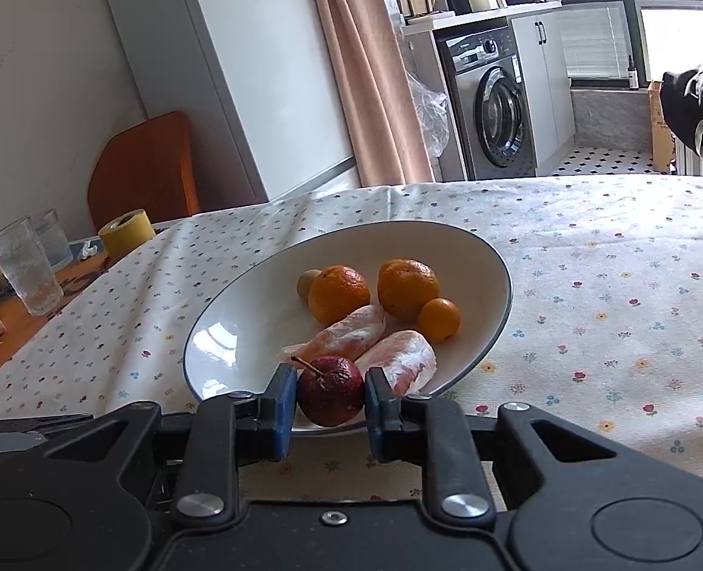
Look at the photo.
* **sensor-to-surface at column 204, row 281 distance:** 45.0 cm
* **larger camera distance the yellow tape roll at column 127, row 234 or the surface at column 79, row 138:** the surface at column 79, row 138
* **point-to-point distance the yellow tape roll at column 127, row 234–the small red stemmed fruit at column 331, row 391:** 56.2 cm
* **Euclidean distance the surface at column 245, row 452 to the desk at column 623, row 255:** 30.4 cm
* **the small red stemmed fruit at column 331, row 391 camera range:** 12.5 cm
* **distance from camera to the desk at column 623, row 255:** 29.0 cm
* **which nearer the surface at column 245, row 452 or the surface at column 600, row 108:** the surface at column 245, row 452
